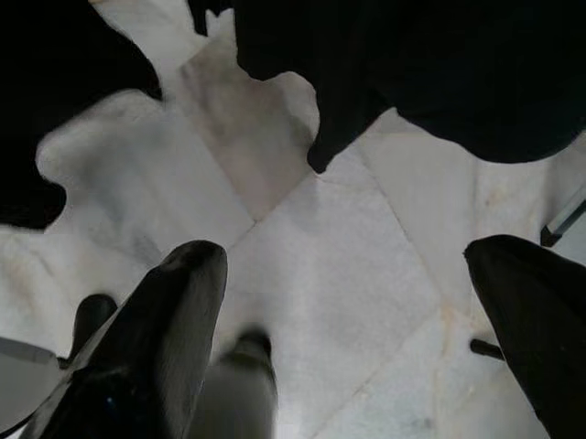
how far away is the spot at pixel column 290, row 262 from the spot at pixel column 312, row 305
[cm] 8.2 centimeters.
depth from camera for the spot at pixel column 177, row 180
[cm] 62.5 centimeters.
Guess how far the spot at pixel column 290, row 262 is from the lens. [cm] 62.5 centimeters.
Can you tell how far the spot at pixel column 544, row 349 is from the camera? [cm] 7.1 centimeters.
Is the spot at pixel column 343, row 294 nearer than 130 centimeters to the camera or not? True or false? True.
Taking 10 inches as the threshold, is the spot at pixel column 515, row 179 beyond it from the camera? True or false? True.
